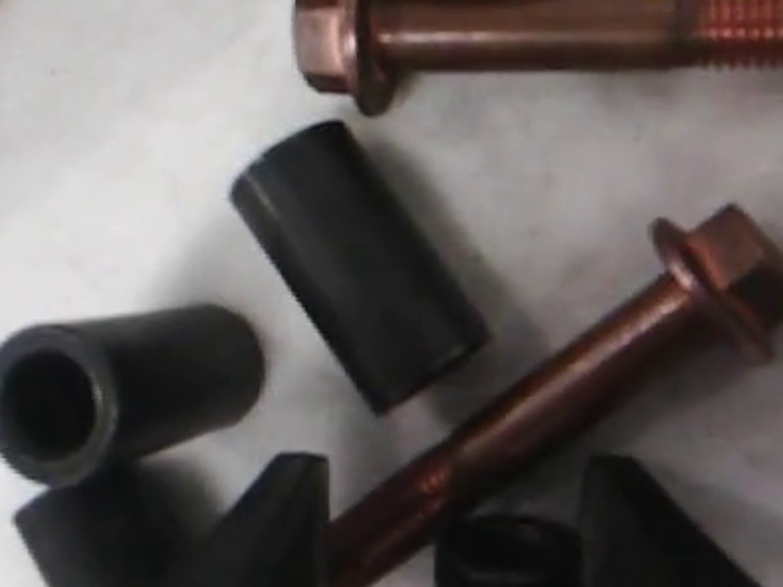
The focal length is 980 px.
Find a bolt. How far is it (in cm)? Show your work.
Position in the image: (561, 387)
Edges: (378, 484), (777, 247)
Apparent size = sqrt((777 - 378)**2 + (484 - 247)**2) = 464 px
Physical size ~ 5.6 cm
Distance = focal length * physical size / apparent size = 980 * 5.6 / 464 = 11.8 cm
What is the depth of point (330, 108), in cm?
12.6
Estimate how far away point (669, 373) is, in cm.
11.6
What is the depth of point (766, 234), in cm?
11.2
